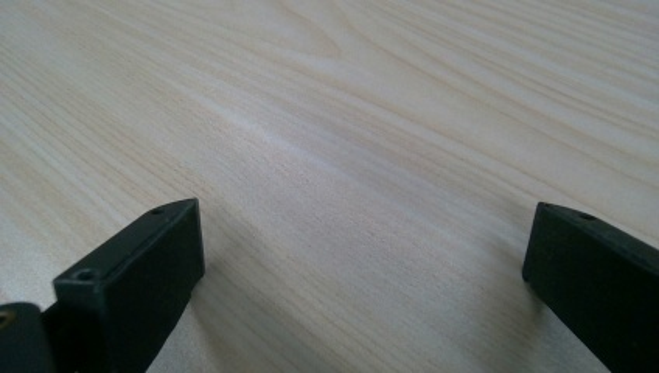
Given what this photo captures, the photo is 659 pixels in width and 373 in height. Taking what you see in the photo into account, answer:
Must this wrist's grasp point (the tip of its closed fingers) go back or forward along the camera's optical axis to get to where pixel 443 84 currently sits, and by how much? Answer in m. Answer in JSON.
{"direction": "forward", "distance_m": 0.019}

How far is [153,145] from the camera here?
11.9 centimetres

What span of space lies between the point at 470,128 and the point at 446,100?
0.57 inches

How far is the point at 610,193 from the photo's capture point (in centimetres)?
11.0

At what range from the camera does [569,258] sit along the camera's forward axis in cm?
7.1

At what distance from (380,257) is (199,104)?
8.6 centimetres

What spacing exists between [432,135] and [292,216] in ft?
0.188

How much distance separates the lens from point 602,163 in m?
0.115

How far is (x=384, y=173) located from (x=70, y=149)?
110 mm

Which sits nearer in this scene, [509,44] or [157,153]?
[157,153]

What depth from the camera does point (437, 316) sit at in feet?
0.305

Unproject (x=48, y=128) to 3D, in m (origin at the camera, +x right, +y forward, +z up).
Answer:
(-0.102, 0.122, 0.021)

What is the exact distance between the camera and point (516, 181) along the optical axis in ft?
0.368

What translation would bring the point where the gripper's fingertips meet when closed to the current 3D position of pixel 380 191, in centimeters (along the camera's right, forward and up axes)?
(0.8, -0.2, 0.5)

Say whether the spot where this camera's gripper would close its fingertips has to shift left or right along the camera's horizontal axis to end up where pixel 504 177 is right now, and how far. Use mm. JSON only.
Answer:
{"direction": "right", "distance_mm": 50}

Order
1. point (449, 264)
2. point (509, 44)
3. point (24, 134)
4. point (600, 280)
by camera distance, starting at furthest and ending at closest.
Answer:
point (509, 44), point (24, 134), point (449, 264), point (600, 280)

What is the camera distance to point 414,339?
90mm

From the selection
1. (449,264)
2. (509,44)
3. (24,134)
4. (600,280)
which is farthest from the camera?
(509,44)

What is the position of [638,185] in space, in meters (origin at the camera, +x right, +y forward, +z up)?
(0.102, 0.111, 0.000)

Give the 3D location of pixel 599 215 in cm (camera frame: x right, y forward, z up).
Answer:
(8.6, 10.7, -0.9)

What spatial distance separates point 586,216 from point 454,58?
88mm

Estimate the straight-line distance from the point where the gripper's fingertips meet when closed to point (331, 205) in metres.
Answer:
0.009

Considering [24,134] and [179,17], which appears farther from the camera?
[179,17]

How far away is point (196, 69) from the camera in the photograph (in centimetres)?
13.5

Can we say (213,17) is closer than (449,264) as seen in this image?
No

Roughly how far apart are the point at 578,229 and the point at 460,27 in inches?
4.36

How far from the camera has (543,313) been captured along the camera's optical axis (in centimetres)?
9.3
